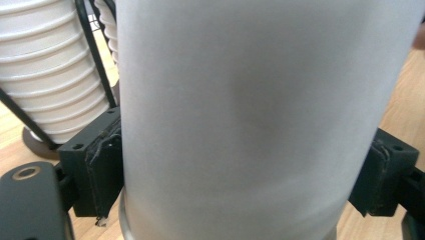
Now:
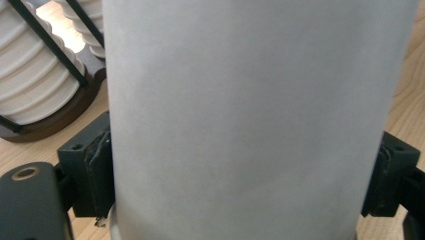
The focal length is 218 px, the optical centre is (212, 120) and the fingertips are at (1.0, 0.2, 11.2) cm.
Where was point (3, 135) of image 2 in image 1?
[37, 151]
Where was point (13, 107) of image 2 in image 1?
[59, 128]
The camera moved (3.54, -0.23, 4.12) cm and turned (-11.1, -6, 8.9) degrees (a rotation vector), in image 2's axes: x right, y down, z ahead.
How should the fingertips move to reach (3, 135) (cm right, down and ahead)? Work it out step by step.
Match in image 1: (37, 151)
Lens distortion: small
With the camera's turn undone = (37, 151) rotated by (11.1, 6, -8.9) degrees = (77, 131)
Parallax in x = 77 - 3 = 74 px
Pixels from centre = 77 - 212 = -135 px
Depth = (focal length × move right - pixels from centre × move ahead) / parallax = (218 × 3.54 - (-135) × 4.12) / 74 = (771.72 - (-556.2)) / 74 = 1327.92 / 74 = 17.9 cm
Right of the camera ≈ -17.3 cm
Down from the camera ≈ 1.3 cm
From the fingertips = (right, down, depth) - fingertips = (-17.3, 1.3, 17.9) - (1.0, 0.2, 11.2) = (-18.3, 1.1, 6.7) cm
If I closed now, would that point be between the fingertips? no
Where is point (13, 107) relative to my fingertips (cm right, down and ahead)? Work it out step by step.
Match in image 1: (59, 128)
Lens distortion: small
With the camera's turn undone = (59, 128) rotated by (11.1, 6, -8.9) degrees = (90, 107)
Parallax in x = 90 - 13 = 77 px
Pixels from centre = 90 - 212 = -122 px
Depth = (focal length × move right - pixels from centre × move ahead) / parallax = (218 × 3.54 - (-122) × 4.12) / 77 = (771.72 - (-502.64)) / 77 = 1274.36 / 77 = 16.6 cm
Right of the camera = (x - centre x) × depth / focal length = (13 - 212) × 16.6 / 218 = -15.2 cm
Down from the camera = (y - centre y) × depth / focal length = (107 - 120) × 16.6 / 218 = -1.0 cm
From the fingertips = (right, down, depth) - fingertips = (-15.2, -1.0, 16.6) - (1.0, 0.2, 11.2) = (-16.2, -1.2, 5.4) cm
If I closed now, would that point be between the fingertips? no
